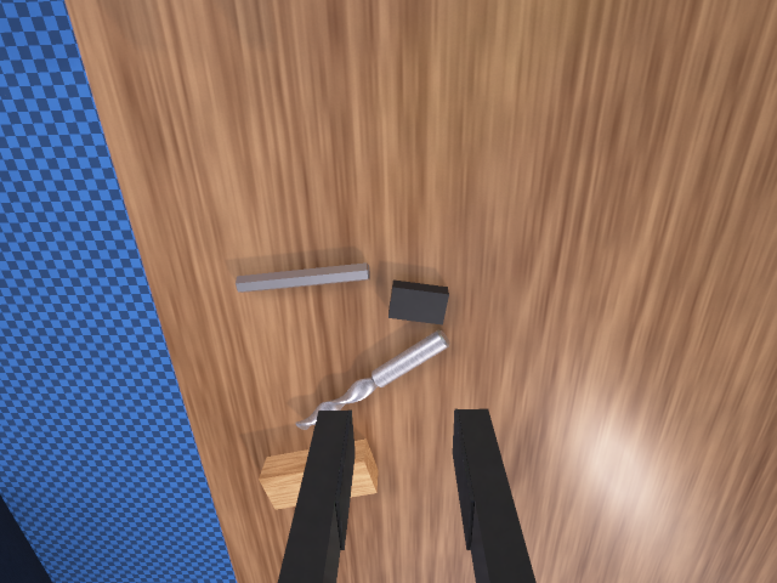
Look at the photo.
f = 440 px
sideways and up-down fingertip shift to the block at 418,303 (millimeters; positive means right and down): (9, -1)
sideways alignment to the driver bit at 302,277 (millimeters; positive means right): -52
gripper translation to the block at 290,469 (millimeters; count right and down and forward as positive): (-70, 118, 89)
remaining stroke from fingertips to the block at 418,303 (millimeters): 94
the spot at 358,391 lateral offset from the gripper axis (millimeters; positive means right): -25
